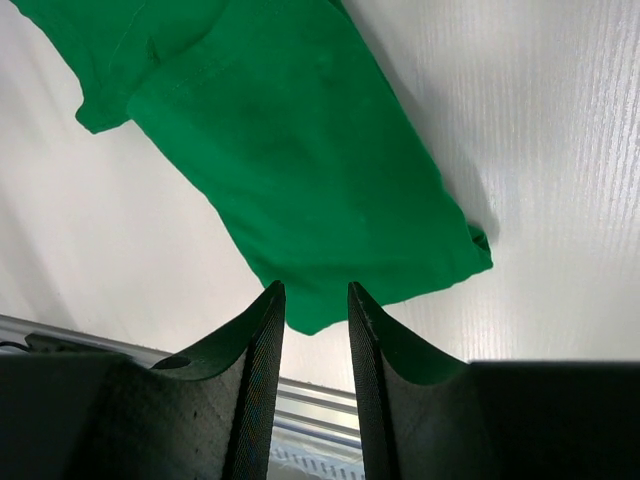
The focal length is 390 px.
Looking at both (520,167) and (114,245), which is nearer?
(520,167)

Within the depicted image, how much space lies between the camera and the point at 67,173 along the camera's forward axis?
35.4 centimetres

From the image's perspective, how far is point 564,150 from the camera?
18.6cm

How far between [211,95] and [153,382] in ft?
0.649

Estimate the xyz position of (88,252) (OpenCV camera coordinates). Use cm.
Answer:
(-24.0, 1.3, 40.1)

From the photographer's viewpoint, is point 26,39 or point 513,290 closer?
point 513,290

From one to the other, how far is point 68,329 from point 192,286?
27.2 centimetres

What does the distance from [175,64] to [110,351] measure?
0.398m

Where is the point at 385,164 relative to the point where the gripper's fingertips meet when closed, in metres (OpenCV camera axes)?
(0.034, -0.055, 0.044)

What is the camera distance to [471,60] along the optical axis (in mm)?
184

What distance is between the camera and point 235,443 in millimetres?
66

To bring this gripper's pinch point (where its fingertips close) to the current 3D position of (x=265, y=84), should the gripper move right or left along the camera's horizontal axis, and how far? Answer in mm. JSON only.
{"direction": "left", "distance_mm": 26}

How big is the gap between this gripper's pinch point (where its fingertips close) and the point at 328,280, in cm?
10.3

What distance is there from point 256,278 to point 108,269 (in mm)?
188

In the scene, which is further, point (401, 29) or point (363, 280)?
point (363, 280)

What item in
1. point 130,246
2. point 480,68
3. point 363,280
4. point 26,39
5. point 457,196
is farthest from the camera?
point 130,246

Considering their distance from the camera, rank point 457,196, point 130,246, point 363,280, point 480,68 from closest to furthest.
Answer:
point 480,68 → point 457,196 → point 363,280 → point 130,246

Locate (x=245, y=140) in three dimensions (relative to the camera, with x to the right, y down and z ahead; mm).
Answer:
(-42, -55, 216)

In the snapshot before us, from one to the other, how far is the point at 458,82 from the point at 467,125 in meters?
0.022

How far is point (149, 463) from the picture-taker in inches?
1.62

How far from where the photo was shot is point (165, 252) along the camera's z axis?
34.8 centimetres

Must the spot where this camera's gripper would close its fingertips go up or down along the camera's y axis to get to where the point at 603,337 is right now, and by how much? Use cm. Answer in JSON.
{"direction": "down", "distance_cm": 3.8}

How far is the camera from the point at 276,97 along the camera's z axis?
0.200m

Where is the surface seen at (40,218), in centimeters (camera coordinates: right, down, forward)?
(-29.7, -2.2, 40.9)

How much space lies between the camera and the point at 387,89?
0.600 ft

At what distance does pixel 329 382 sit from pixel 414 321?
0.112m

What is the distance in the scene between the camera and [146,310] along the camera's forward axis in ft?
1.331
